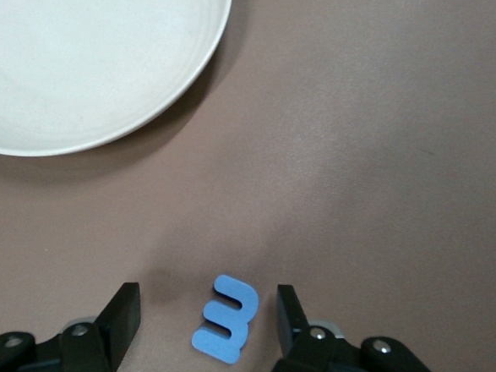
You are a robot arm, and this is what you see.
The cream-white plate near column 68, row 62 — how far ahead of the fingertips along the approach axis? Roughly 4.8 cm
Across and up/down, how far is the cream-white plate near column 68, row 62 from where the TCP is pointing? Left 8.8 cm and up 13.4 cm
